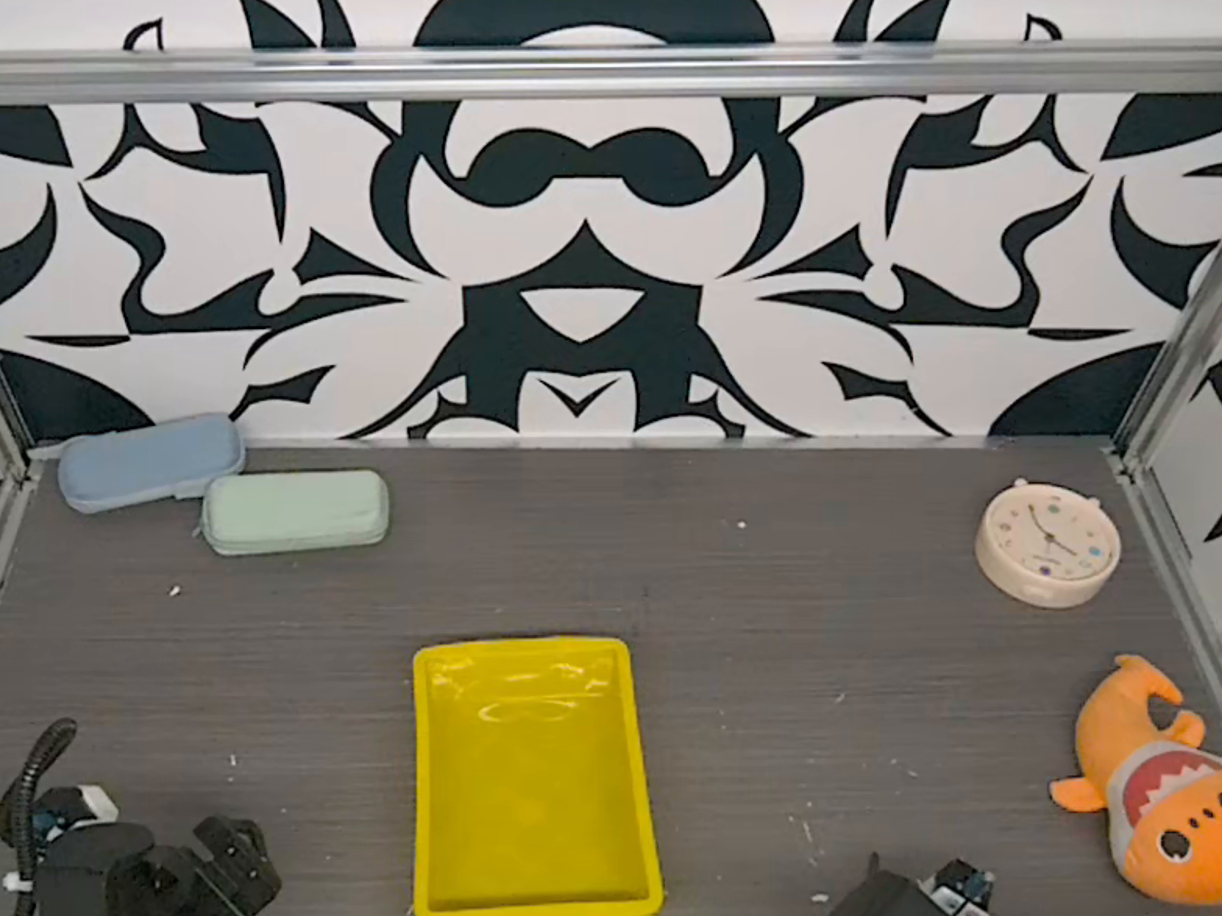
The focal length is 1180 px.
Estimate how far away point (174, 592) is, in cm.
111.4
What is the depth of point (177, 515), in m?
1.164
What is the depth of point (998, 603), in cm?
111.8
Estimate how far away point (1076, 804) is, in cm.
97.0
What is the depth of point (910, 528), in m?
1.162
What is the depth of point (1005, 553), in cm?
110.7
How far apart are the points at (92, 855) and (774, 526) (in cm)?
73.8
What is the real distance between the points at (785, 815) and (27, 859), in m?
0.590
